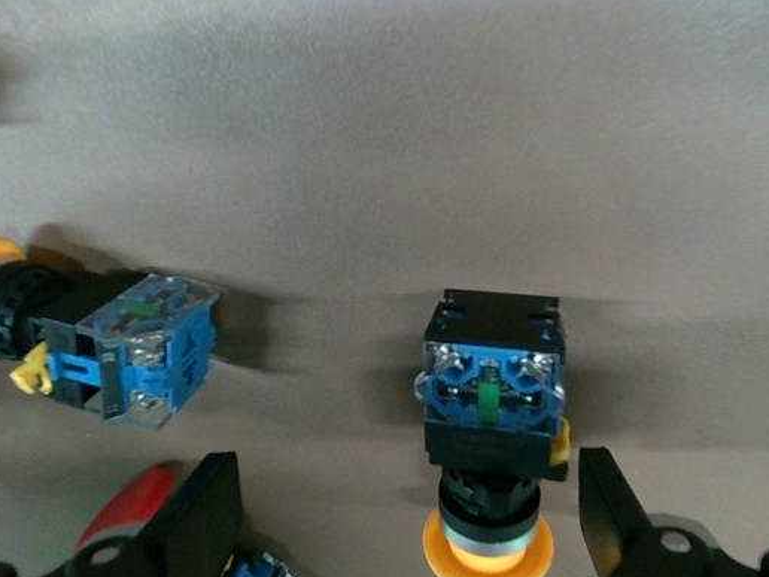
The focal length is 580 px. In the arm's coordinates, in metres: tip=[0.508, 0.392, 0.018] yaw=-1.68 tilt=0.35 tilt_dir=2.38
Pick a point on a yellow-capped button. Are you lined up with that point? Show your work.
Yellow-capped button: at (489, 443)
Going straight down, the gripper lands at: (426, 413)
Gap right in the picture ≈ 0.023 m
Gap up in the picture ≈ 0.017 m (measured in the arm's xy plane; from this camera angle, the point appears below the landing spot)
Picture right, in the arm's axes = (cos(yaw), sin(yaw)) = (cos(-1.68), sin(-1.68)) = (-0.109, -0.994)
Picture up, in the arm's axes = (-sin(yaw), cos(yaw)) = (0.994, -0.109)
Move = gap right · picture right + gap up · picture up = 0.023 · (-0.109, -0.994) + 0.017 · (0.994, -0.109) = (0.014, -0.025) m
Target = tip + move = (0.508, 0.392) + (0.014, -0.025) = (0.522, 0.367) m
Length of the move = √(0.014² + (-0.025)²) = 0.029 m
Lined up (within 0.02 m)? 0.029 ≥ 0.02, so no
